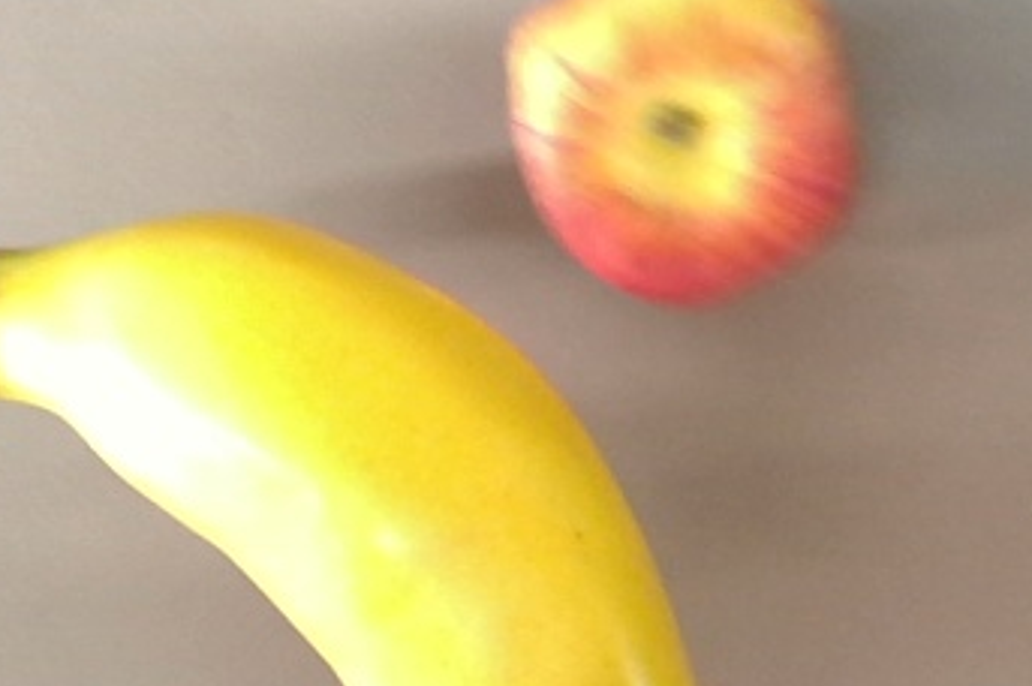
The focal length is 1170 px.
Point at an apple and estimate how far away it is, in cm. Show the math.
Location: (675, 88)
Edges: (532, 200), (838, 38)
Size in pixels = √((838 - 532)² + (200 - 38)²) = 346 px
Physical size ≈ 6.6 cm
Depth = focal length × physical size / size in pixels = 1170 × 6.6 / 346 = 22.3 cm
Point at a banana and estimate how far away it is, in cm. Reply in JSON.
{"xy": [335, 422], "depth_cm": 12.2}
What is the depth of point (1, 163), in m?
0.284
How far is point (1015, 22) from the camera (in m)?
0.259
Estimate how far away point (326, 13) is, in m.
0.264
